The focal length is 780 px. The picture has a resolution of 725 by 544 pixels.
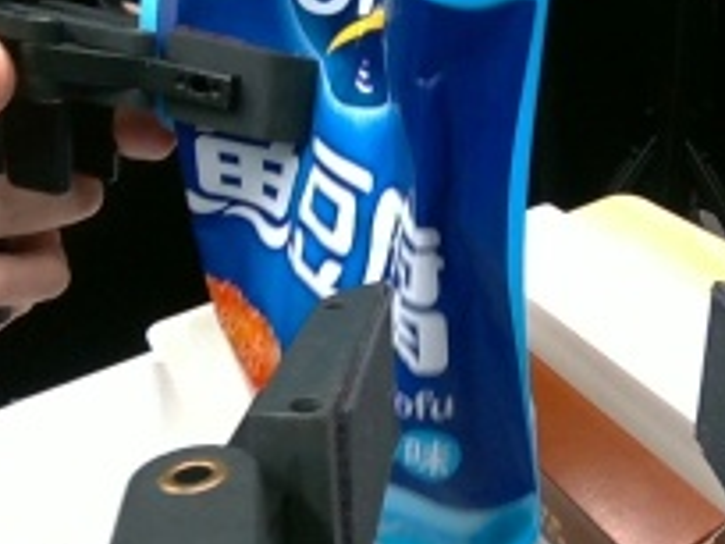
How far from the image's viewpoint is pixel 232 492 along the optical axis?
0.067 metres

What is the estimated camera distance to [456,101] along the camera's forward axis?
0.147 m

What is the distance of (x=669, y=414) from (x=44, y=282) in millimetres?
257

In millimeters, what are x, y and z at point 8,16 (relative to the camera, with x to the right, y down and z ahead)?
(-84, -61, 204)

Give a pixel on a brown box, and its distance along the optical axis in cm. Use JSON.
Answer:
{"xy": [620, 506], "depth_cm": 32.0}

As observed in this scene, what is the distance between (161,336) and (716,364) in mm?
388

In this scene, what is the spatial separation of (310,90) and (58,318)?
1.247m

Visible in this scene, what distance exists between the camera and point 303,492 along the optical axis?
0.074 meters

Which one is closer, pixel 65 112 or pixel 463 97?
pixel 463 97

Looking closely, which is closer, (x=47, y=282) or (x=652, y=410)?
(x=47, y=282)

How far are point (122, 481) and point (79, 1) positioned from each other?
299mm

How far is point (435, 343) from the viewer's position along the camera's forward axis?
169 mm

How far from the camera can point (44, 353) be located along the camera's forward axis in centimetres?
139.0

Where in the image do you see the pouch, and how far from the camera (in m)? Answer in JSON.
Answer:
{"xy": [442, 158], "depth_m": 0.152}

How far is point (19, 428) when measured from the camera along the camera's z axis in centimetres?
52.7

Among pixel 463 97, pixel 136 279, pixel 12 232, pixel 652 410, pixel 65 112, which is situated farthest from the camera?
pixel 136 279

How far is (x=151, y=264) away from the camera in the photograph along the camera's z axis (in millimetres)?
1342

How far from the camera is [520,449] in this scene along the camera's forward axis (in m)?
0.172

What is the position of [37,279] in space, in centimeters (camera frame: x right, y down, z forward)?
(-10.3, 0.3, 26.9)
